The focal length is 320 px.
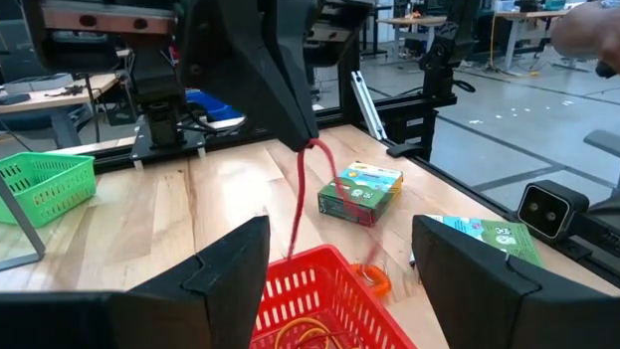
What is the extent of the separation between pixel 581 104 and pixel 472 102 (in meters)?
1.036

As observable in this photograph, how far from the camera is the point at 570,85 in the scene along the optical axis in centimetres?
390.4

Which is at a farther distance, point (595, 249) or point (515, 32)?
point (515, 32)

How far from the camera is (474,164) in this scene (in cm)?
230.0

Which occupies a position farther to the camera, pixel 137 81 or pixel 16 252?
pixel 137 81

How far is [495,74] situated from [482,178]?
3.375 m

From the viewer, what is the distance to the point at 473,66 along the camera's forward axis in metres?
5.070

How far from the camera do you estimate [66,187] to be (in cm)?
44.0

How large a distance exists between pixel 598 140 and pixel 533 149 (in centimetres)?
223.6

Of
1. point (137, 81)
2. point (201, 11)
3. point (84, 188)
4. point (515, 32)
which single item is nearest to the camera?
point (201, 11)

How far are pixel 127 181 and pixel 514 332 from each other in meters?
0.569

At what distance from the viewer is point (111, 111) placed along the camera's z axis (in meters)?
2.148

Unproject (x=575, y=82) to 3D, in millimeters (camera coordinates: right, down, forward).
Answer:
(3387, -1180, 4023)

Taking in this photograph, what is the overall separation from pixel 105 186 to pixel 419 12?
5496 millimetres

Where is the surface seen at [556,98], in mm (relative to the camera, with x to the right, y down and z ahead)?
(2721, -834, 3482)

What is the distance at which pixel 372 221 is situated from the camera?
1.191ft

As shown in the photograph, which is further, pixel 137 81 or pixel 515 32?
pixel 515 32

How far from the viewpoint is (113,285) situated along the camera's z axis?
315 mm

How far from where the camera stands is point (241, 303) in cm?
7.8

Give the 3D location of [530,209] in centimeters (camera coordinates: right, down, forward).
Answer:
(22.8, 3.6, 32.6)

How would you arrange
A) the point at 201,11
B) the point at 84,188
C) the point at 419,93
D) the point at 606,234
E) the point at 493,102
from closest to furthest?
the point at 201,11 → the point at 606,234 → the point at 84,188 → the point at 419,93 → the point at 493,102

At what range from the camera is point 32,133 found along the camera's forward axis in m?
1.921

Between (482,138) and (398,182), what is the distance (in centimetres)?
267.9
